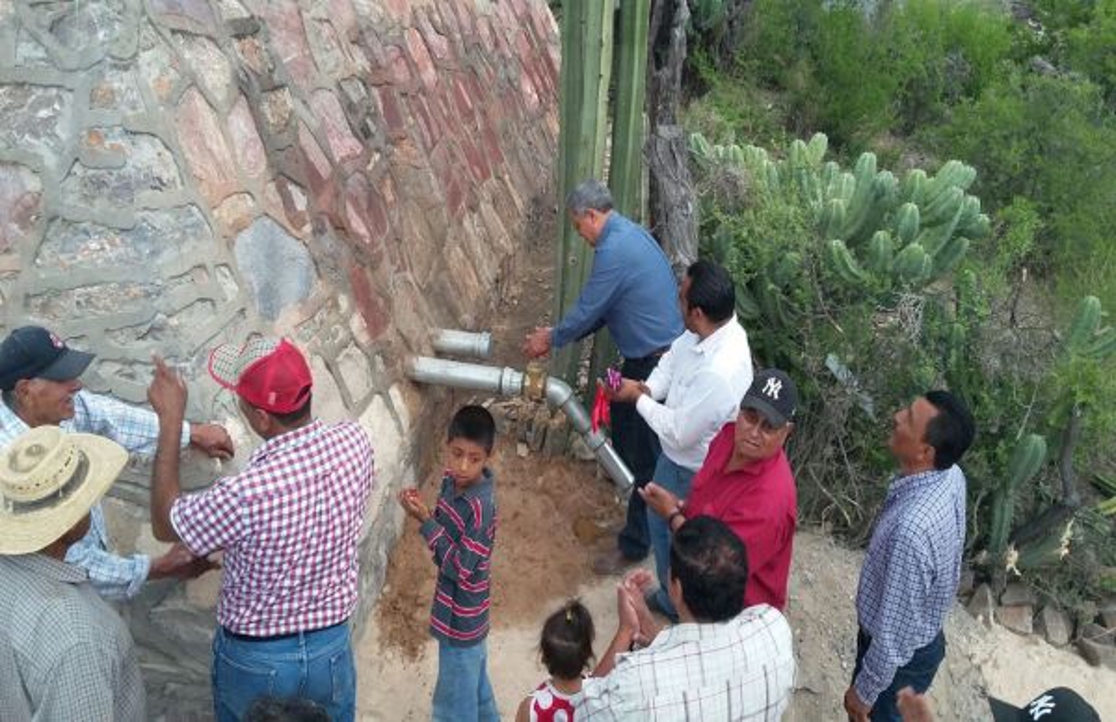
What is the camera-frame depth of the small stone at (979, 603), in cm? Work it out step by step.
Opposite edges: (987, 584), (987, 624)
Actual size across the view ≈ 21.6 cm
Size in the image = 624 − 584 = 40 px
Focal length ≈ 920 px
Distance = focal length × actual size / size in the image = 920 × 21.6 / 40 = 496.8 cm
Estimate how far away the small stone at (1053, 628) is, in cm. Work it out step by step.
Opposite edges: (1055, 606), (1055, 646)
Actual size across the view ≈ 21.3 cm
Size in the image = 646 − 606 = 40 px
Distance = focal length × actual size / size in the image = 920 × 21.3 / 40 = 489.9 cm
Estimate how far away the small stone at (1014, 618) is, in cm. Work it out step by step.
Opposite edges: (995, 618), (1033, 618)
Actual size across the view ≈ 20.5 cm
Size in the image = 1033 − 995 = 38 px
Distance = focal length × actual size / size in the image = 920 × 20.5 / 38 = 496.3 cm
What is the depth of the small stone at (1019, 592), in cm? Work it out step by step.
Opposite edges: (1000, 596), (1036, 596)
Actual size across the view ≈ 19.7 cm
Size in the image = 1036 − 1000 = 36 px
Distance = focal length × actual size / size in the image = 920 × 19.7 / 36 = 503.4 cm
